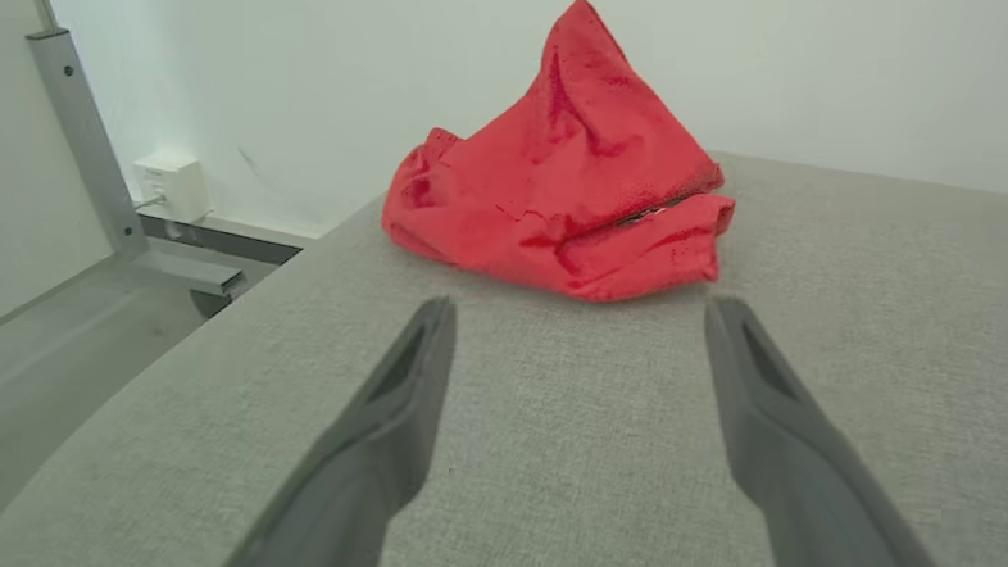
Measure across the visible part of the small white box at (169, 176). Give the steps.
Actual size ≈ 10.2 cm
Edge pixels: (163, 153), (181, 221)
Size in pixels = √((181 − 163)² + (221 − 153)²) = 70 px
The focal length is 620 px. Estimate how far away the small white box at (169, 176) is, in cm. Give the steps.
Depth = focal length × actual size ÷ size in pixels = 620 × 10.2 ÷ 70 = 90.3 cm
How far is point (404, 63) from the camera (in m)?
0.742
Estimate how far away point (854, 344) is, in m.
0.286
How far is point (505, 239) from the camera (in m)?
0.311
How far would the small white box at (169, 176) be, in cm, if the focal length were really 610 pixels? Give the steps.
Depth = focal length × actual size ÷ size in pixels = 610 × 10.2 ÷ 70 = 88.9 cm
